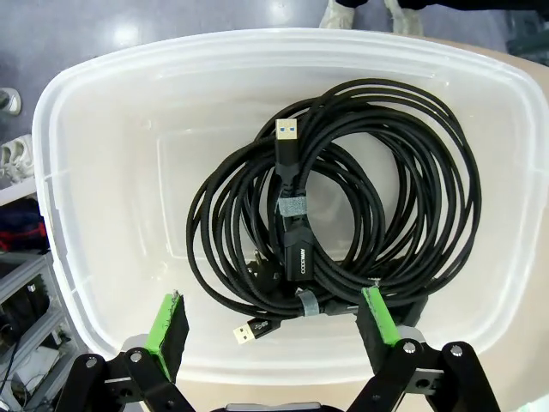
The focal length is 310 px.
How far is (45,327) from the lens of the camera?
1094 millimetres

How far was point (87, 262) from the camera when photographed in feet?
0.653

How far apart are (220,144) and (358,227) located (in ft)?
0.426

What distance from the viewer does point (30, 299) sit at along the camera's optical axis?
1109 mm

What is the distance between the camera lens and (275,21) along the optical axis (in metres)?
0.939

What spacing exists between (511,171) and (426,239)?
3.37 inches

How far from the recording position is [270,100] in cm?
23.4

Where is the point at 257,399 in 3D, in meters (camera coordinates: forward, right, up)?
(0.333, -0.020, -0.232)

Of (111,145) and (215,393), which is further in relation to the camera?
(215,393)

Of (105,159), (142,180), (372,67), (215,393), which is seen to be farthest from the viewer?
(215,393)

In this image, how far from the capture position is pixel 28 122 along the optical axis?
1.049 m

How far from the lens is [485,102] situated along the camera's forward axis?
0.185m

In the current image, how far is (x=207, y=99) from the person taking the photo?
9.33 inches

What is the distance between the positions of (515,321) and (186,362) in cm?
41.1

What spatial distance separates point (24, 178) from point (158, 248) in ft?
4.408

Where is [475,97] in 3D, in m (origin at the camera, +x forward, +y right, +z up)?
(0.192, 0.154, 0.087)

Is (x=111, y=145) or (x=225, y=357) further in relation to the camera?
(x=111, y=145)

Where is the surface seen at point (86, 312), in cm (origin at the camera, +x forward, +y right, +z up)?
(18.9, -13.6, -7.3)

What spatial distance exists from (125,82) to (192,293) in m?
0.202

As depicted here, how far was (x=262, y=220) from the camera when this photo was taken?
10.01 inches

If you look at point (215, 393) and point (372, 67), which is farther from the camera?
point (215, 393)

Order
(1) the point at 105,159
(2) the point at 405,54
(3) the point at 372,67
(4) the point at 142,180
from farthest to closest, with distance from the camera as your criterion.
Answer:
(4) the point at 142,180, (1) the point at 105,159, (3) the point at 372,67, (2) the point at 405,54

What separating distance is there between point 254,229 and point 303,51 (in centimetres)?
14.0
